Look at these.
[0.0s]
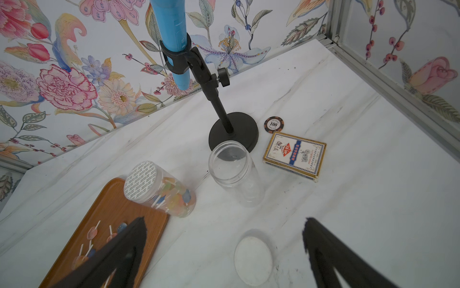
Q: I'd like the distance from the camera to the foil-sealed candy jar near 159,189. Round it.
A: 23 cm.
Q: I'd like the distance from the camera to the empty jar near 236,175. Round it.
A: 18 cm.
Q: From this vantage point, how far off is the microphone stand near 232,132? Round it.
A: 34 cm.
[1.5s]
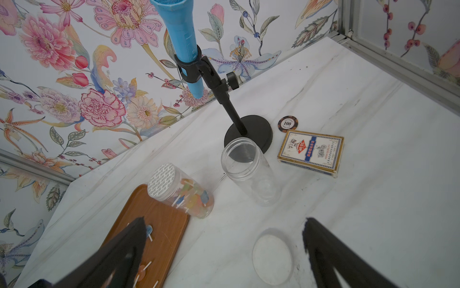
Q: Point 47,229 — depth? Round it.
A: 59 cm.
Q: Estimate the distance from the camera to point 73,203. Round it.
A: 60 cm.
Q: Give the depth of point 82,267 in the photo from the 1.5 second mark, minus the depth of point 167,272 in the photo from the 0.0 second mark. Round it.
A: -20 cm.
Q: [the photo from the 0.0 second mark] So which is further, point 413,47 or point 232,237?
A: Point 413,47.
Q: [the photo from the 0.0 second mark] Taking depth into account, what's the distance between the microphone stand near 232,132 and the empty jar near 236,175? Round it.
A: 16 cm.
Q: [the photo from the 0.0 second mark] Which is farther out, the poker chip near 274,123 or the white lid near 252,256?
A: The poker chip.
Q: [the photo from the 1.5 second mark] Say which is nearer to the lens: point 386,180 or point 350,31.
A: Point 386,180.
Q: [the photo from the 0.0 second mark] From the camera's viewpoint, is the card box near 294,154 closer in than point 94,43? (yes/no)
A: Yes.
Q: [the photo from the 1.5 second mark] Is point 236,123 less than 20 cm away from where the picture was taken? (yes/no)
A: No.
